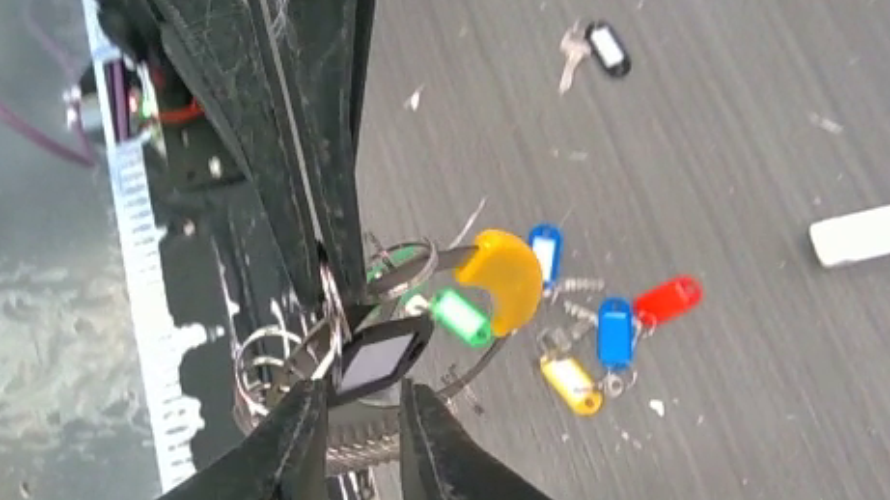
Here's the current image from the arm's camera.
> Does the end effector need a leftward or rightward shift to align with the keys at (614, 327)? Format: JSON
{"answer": "right"}
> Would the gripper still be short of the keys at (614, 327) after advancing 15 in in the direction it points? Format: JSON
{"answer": false}
